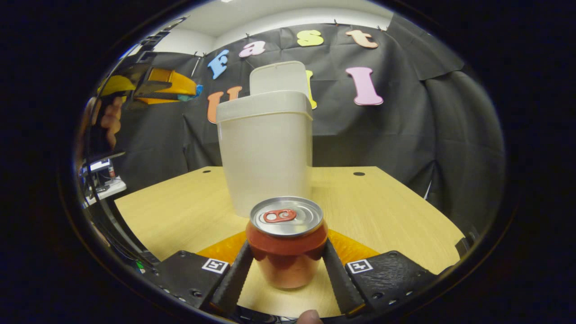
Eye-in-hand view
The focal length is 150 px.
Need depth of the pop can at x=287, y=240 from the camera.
8.0 centimeters
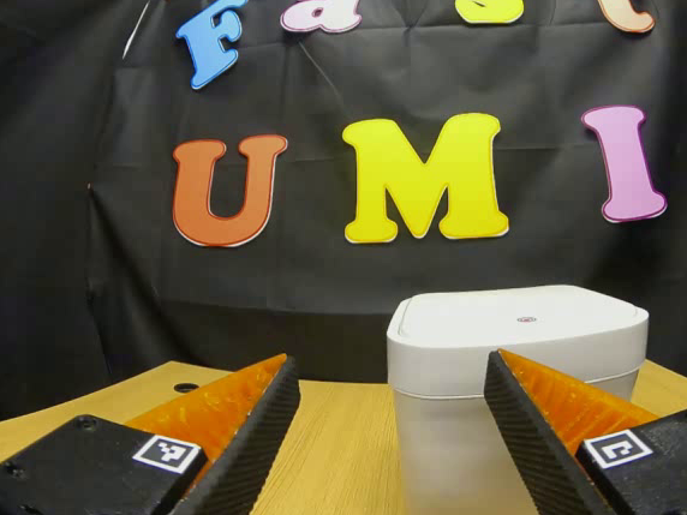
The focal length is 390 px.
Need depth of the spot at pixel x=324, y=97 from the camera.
86.1 centimeters
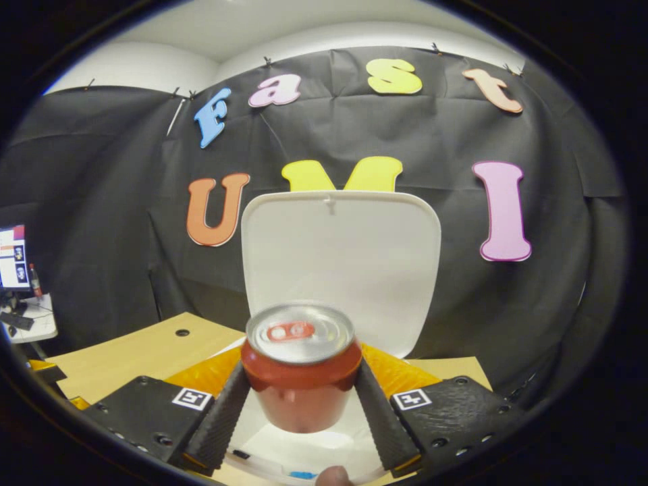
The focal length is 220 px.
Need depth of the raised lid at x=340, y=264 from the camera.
18.7 centimeters
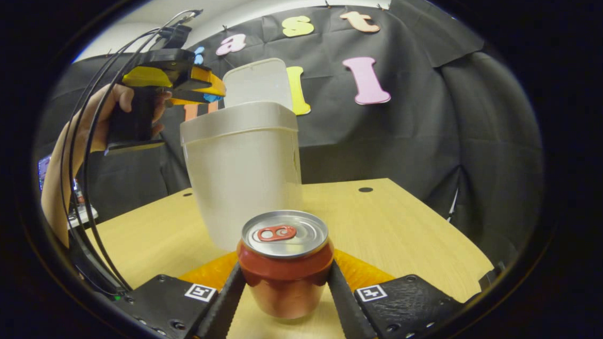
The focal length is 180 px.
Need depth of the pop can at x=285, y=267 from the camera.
7.9 centimeters
